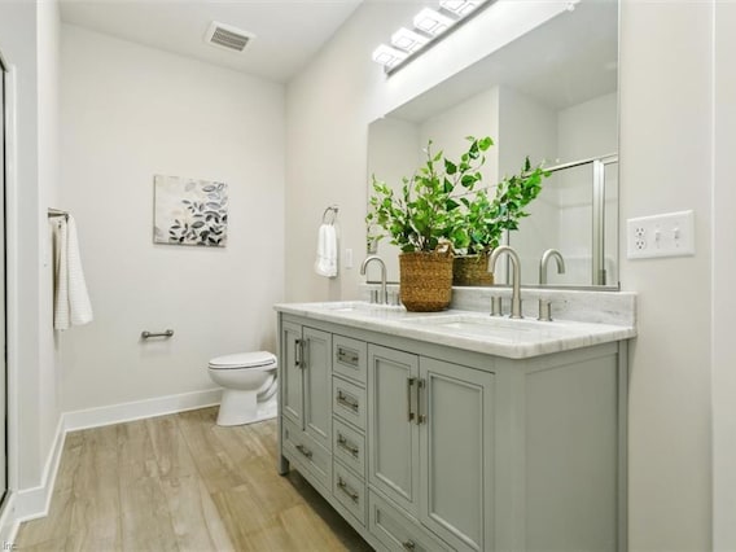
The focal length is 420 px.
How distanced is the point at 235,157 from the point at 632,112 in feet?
9.20

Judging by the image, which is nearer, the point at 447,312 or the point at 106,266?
the point at 447,312

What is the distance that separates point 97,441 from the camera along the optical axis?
2554 mm

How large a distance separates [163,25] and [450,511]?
3154 mm

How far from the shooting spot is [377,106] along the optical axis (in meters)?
2.36

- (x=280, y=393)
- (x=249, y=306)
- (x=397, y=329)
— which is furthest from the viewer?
(x=249, y=306)

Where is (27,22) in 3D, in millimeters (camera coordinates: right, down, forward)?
(-1365, -1019, 1734)

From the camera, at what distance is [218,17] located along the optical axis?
2.62 meters

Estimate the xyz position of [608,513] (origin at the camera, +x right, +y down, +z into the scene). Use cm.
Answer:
(69, 68, 116)

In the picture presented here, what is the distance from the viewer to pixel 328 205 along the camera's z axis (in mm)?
2855

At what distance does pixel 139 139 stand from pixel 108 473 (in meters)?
2.11

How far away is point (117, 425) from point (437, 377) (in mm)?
2612

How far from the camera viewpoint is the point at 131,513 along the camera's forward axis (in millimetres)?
1757

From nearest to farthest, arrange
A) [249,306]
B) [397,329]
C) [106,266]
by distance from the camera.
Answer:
[397,329] → [106,266] → [249,306]

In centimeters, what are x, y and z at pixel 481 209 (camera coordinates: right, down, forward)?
(47, -28, 171)

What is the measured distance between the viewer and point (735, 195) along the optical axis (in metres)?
0.97

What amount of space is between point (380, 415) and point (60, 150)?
266 cm

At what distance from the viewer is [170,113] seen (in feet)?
10.00

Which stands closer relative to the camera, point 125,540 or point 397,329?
point 397,329

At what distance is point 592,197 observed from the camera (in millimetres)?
1353

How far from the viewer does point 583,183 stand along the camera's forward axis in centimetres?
139

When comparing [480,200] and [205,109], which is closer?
[480,200]

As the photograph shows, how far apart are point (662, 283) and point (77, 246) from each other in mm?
2689
